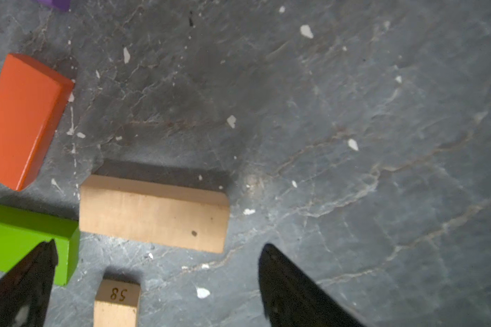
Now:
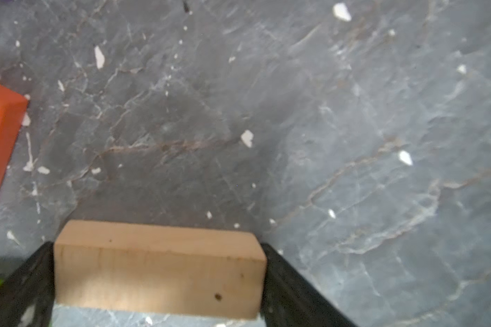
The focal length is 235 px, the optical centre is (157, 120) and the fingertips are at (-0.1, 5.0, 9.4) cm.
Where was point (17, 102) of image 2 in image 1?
[67, 84]
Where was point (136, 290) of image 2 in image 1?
[135, 224]
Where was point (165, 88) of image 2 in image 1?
[173, 80]
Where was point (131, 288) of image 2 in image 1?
[132, 222]
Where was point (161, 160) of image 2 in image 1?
[166, 133]
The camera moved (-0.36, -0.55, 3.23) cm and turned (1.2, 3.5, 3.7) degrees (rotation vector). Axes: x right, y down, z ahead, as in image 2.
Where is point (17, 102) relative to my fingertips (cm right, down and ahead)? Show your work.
Same point in image 1: (67, 84)
Lens distortion: small
With the camera's turn undone = (67, 84) rotated by (-1.2, -3.5, -3.7) degrees = (48, 95)
Shift in x = 48 - 17 = 31 px
Pixels from centre = 48 - 157 = -109 px
Depth = (focal length · move right - pixels from centre · move ahead) / shift = (235 · (-0.36) - (-109) · 3.23) / 31 = (-84.6 - (-352.07)) / 31 = 267.47 / 31 = 8.6 cm
Right of the camera = (x - centre x) · depth / focal length = (17 - 157) · 8.6 / 235 = -5.1 cm
Down from the camera = (y - centre y) · depth / focal length = (102 - 120) · 8.6 / 235 = -0.7 cm
From the fingertips = (right, down, depth) - fingertips = (-5.1, -0.7, 8.6) - (-0.1, 5.0, 9.4) = (-5.0, -5.7, -0.8) cm
If I closed now, would that point be between the fingertips? no
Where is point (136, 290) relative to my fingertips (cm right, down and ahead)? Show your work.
Same point in image 1: (135, 224)
Lens distortion: small
With the camera's turn undone = (135, 224) rotated by (-1.2, -3.5, -3.7) degrees = (127, 232)
Shift in y = 232 - 290 = -58 px
Pixels from centre = 232 - 120 = 112 px
Depth = (focal length · move down - pixels from centre · move ahead) / shift = (235 · (-0.55) - 112 · 3.23) / (-58) = (-129.25 - 361.76) / (-58) = -491.01 / (-58) = 8.5 cm
Right of the camera ≈ -0.7 cm
Down from the camera ≈ 5.8 cm
From the fingertips = (right, down, depth) - fingertips = (-0.7, 5.8, 8.5) - (-0.1, 5.0, 9.4) = (-0.6, 0.8, -0.9) cm
If I closed now, would that point be between the fingertips? yes
